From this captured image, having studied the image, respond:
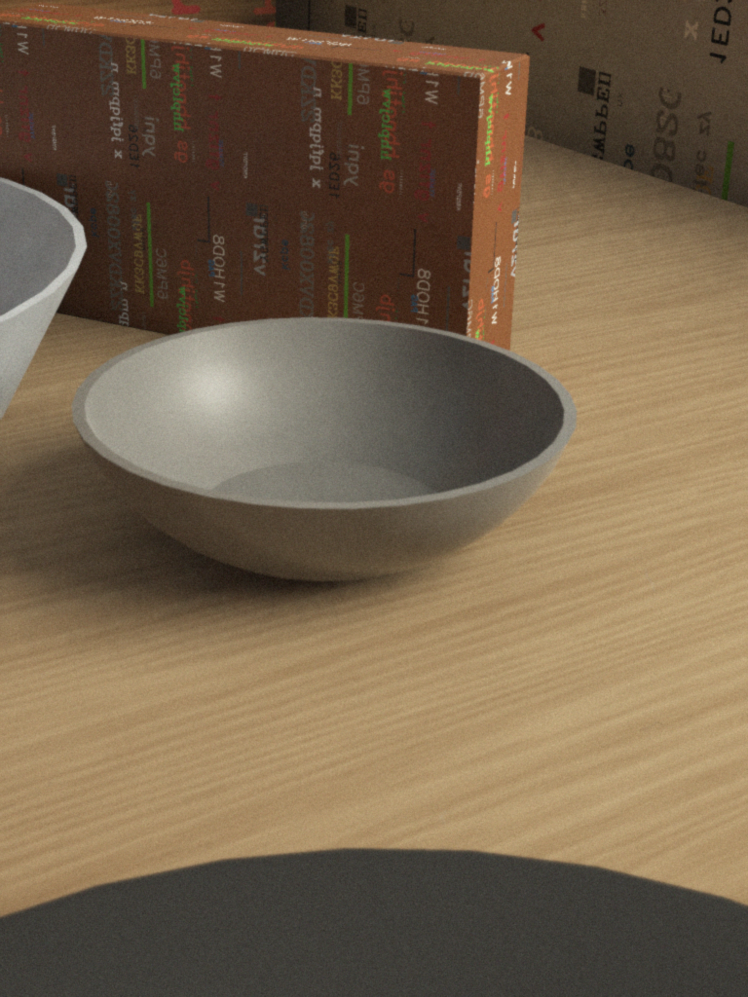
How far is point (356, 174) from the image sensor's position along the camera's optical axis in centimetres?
46.8

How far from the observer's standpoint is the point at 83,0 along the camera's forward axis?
0.91 meters

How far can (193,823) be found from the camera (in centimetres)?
28.7

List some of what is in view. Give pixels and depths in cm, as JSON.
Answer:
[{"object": "box", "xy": [268, 169], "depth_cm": 48.0}]

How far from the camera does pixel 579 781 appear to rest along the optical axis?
302 millimetres

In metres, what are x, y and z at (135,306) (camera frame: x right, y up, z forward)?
(-0.078, 0.063, 0.521)

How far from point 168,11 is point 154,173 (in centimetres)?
48.4

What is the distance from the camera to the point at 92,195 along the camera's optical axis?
1.678 feet

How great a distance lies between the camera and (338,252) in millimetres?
480

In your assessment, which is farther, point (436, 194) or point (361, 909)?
point (436, 194)

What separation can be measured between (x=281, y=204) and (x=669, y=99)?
293mm

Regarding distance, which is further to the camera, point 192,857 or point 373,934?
point 192,857

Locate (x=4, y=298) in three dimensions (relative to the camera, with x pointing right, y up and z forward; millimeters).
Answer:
(-115, 62, 495)

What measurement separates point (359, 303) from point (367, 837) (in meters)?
0.23

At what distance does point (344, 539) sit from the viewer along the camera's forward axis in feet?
1.10

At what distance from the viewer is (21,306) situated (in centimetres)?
40.3

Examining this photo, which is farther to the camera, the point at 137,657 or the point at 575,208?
the point at 575,208

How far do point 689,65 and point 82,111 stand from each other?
31.0 centimetres
